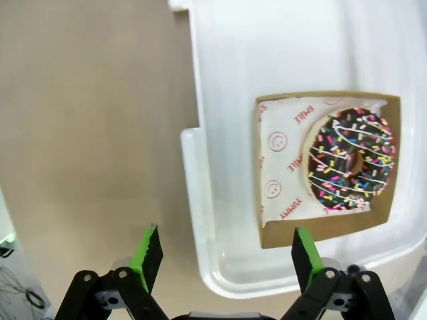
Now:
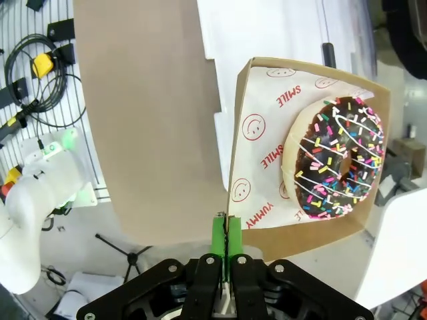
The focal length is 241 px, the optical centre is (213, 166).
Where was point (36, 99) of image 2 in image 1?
out of view
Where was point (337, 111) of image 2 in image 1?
moved
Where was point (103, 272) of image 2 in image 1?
hidden
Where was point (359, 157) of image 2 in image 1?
moved
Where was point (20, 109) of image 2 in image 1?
out of view
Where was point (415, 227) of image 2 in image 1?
out of view
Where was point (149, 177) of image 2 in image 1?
[74, 241]
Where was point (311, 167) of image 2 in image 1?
moved
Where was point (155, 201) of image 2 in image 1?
hidden
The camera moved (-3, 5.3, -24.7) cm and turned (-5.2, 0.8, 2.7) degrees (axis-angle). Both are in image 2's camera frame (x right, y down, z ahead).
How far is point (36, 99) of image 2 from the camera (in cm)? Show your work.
In image 1: out of view, so can't triangulate
Estimated depth ≈ 52.7 cm
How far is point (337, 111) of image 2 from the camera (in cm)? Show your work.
In image 1: it moved, so can't triangulate
Estimated depth ≈ 14.0 cm
